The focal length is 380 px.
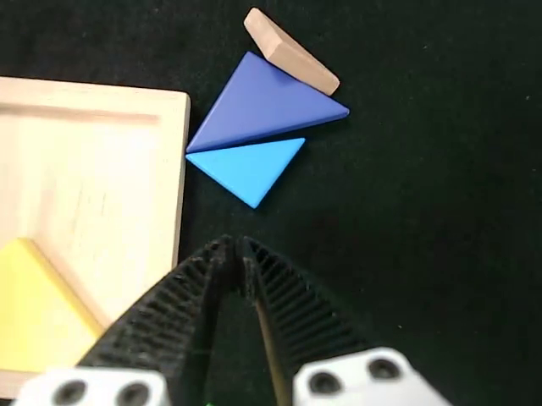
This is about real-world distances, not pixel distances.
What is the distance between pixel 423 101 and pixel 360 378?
0.430 feet

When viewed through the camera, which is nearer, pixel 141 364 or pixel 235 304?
pixel 141 364

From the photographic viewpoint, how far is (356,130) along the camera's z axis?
0.17 metres

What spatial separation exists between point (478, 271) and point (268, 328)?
0.360 feet

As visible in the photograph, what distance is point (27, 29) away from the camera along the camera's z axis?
0.17 m

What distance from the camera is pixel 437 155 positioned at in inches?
6.54

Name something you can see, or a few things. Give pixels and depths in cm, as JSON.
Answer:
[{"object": "light blue triangle", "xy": [250, 169], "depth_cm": 15.6}, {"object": "dark blue triangle", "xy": [263, 105], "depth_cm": 15.8}]

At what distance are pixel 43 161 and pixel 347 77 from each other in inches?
5.23

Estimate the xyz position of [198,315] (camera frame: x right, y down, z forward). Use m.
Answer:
(-0.017, 0.029, 0.096)

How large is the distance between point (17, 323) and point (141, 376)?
0.353ft

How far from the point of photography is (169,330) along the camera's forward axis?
90 millimetres

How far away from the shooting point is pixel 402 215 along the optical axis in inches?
6.41

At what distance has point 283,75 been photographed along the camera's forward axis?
159 millimetres

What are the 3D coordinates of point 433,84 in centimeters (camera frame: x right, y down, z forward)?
(7.3, -5.0, 16.9)

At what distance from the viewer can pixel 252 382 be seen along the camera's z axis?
0.508 feet

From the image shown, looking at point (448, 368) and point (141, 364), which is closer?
point (141, 364)

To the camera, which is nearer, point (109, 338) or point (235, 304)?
point (109, 338)

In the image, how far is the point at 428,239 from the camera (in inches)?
6.38
